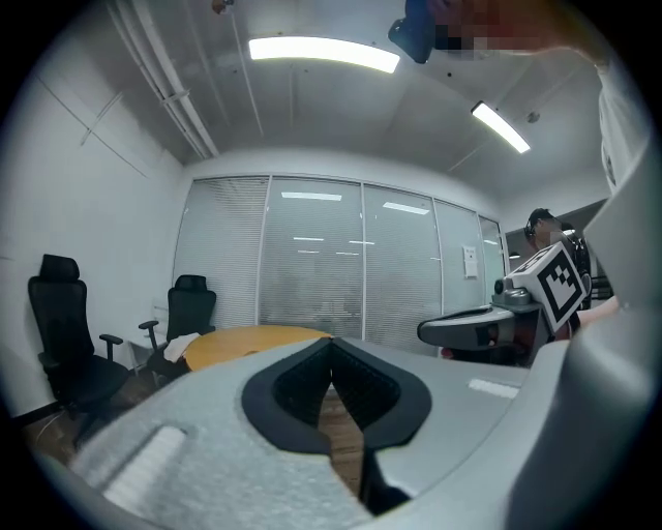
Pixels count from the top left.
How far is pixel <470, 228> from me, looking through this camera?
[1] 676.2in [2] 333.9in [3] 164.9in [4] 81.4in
4
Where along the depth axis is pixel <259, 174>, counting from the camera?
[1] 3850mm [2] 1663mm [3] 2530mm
2
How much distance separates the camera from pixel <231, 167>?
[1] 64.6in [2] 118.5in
1
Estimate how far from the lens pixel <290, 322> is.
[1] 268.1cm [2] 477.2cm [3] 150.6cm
3
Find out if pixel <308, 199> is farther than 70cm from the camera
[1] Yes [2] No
1
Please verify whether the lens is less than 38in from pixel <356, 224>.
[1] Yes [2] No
2
